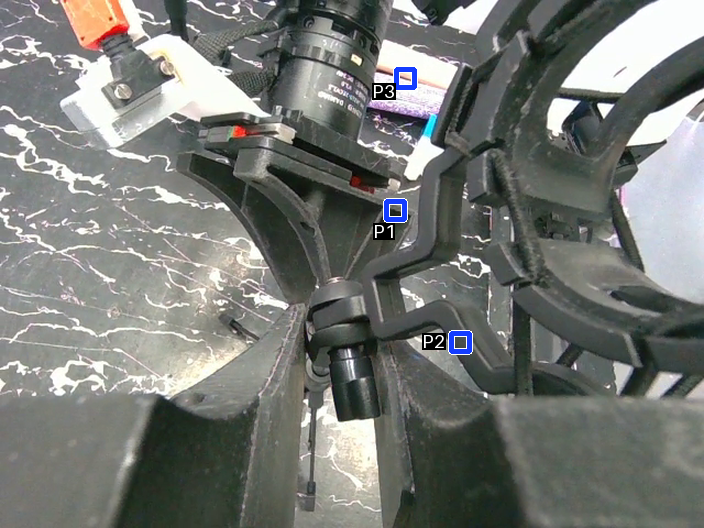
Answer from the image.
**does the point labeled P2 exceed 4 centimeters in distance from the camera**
Yes.

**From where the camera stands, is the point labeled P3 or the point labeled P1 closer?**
The point labeled P1 is closer to the camera.

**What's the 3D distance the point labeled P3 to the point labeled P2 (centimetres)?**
approx 53.0 centimeters

